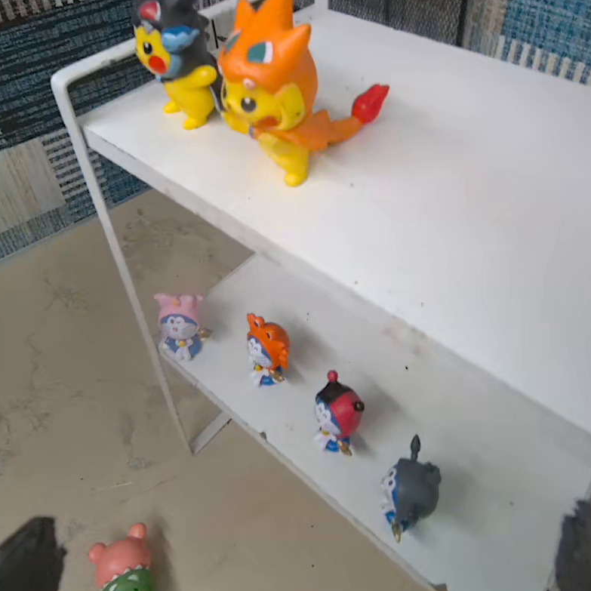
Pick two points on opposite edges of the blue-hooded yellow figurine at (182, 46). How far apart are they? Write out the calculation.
Real size ≈ 3.2 cm
Edge pixels: (137, 52), (207, 43)
Apparent size = √((207 − 137)² + (52 − 43)²) = 71 px
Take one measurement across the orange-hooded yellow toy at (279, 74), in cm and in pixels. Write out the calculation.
Real size ≈ 7.0 cm
Edge pixels: (234, 24), (340, 141)
Apparent size = √((340 − 234)² + (141 − 24)²) = 158 px
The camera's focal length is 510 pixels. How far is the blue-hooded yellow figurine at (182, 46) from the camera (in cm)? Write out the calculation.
Distance from the camera = focal length × real size ÷ apparent size = 510 × 3.2 ÷ 71 = 23.0 cm
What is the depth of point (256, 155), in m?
0.239
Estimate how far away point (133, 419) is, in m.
0.525
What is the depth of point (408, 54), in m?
0.311
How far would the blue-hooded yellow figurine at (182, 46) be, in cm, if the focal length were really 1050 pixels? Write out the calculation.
Distance from the camera = focal length × real size ÷ apparent size = 1050 × 3.2 ÷ 71 = 47.3 cm
